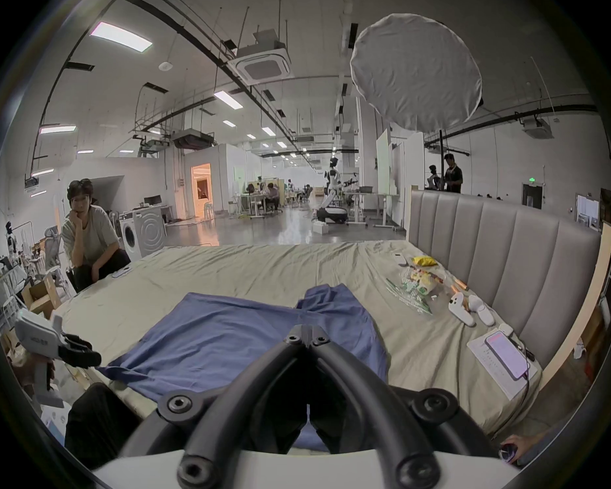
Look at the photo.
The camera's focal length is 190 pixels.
Tell me how far into the scene the spot at [321, 214] sits, measured from the camera.
=> It's about 13.7 ft away.
Quick one: depth of the spot at [351, 320]?
=> Roughly 1.6 ft from the viewpoint.
Is the spot at [218, 157] or is the spot at [195, 140] the farther one from the camera?
=> It would be the spot at [218, 157].
nearer the camera? the spot at [159, 168] or the spot at [410, 379]
=> The closer one is the spot at [410, 379].
Give me the range from the camera to the spot at [375, 152].
=> About 17.3 ft.
What is the direct line distance between the spot at [159, 168] and the spot at [218, 157]?
=> Looks like 8.9 ft.
